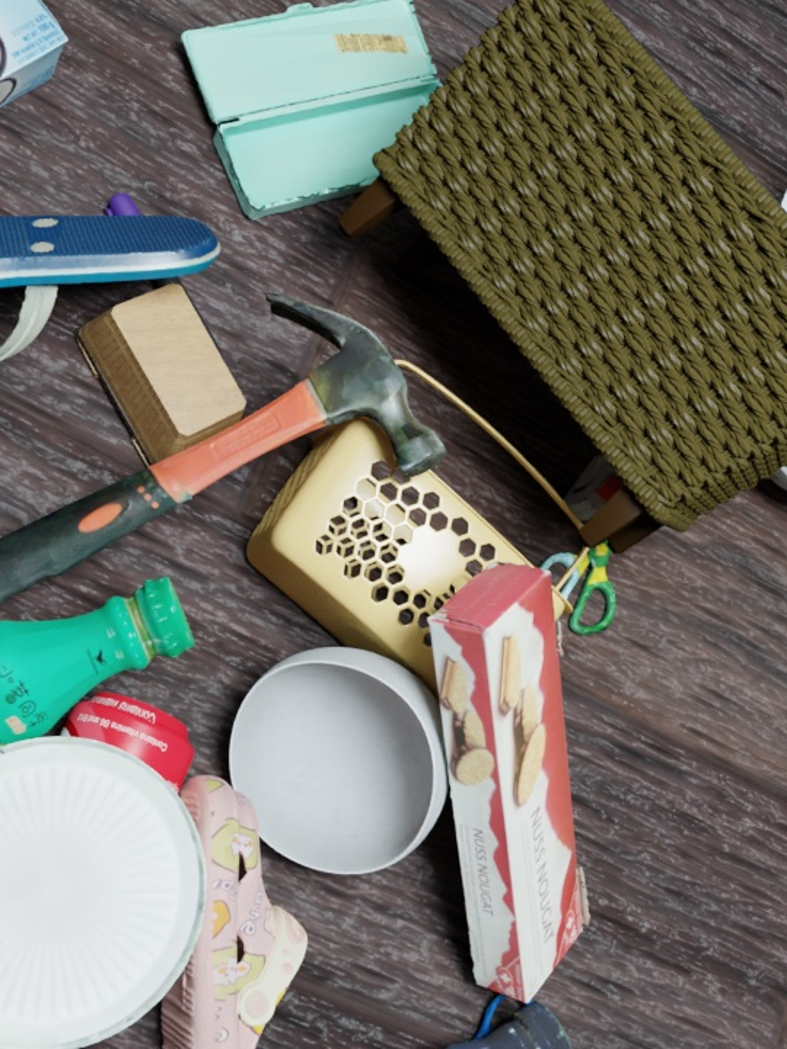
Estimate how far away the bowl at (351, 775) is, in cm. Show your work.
Opposite edges: (337, 646), (337, 875)
True span: about 13.7 cm
Span in pixels = 875 - 646 = 229 px
Focal length: about 1340 px
Depth = focal length * true span / span in pixels = 1340 * 13.7 / 229 = 80.2 cm
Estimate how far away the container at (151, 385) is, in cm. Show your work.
Opposite edges: (119, 303), (196, 442)
True span: about 9.9 cm
Span in pixels = sqrt((196 - 119)^2 + (442 - 303)^2) = 159 px
Depth = focal length * true span / span in pixels = 1340 * 9.9 / 159 = 83.4 cm
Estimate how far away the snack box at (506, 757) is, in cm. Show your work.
Opposite edges: (486, 568), (536, 993)
True span: about 25.3 cm
Span in pixels = sqrt((536 - 486)^2 + (993 - 568)^2) = 428 px
Depth = focal length * true span / span in pixels = 1340 * 25.3 / 428 = 79.2 cm
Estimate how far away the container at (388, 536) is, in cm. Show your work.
Opposite edges: (248, 538), (434, 685)
True span: about 15.1 cm
Span in pixels = sqrt((434 - 248)^2 + (685 - 538)^2) = 237 px
Depth = focal length * true span / span in pixels = 1340 * 15.1 / 237 = 85.4 cm
